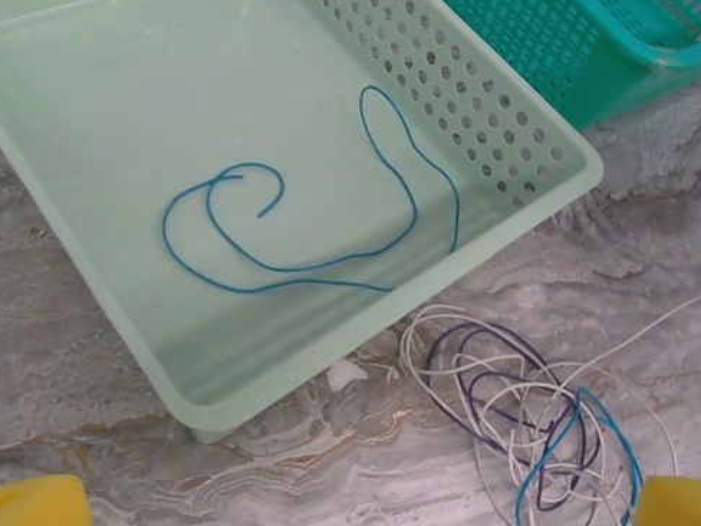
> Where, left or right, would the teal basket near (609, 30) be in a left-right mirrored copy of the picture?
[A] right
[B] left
B
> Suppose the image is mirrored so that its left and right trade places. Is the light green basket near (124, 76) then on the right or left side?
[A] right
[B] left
A
